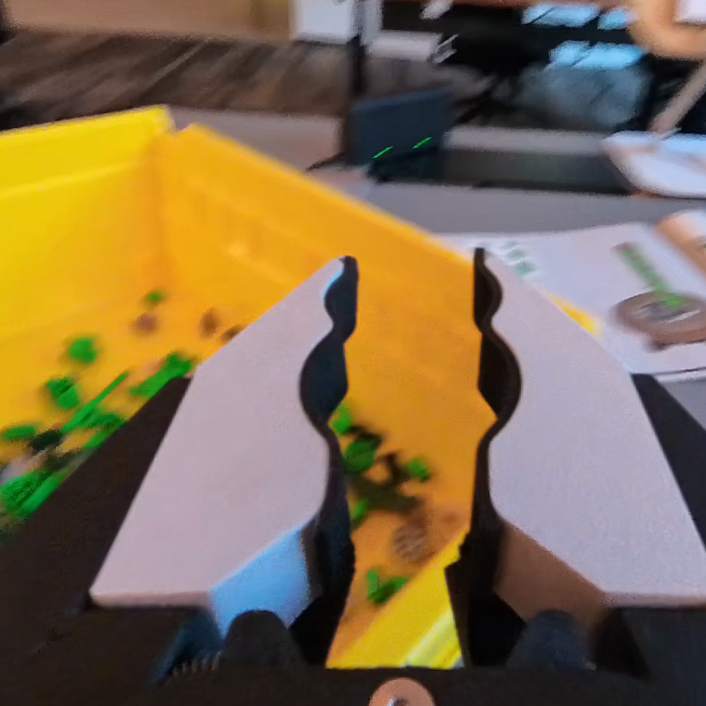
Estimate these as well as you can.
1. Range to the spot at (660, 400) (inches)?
From where the picture was taken, the spot at (660, 400) is about 3.3 in away.
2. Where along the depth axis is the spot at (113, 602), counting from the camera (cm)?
The spot at (113, 602) has a depth from the camera of 6.9 cm.
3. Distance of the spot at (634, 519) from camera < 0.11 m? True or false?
True
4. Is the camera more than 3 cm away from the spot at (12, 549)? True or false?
True
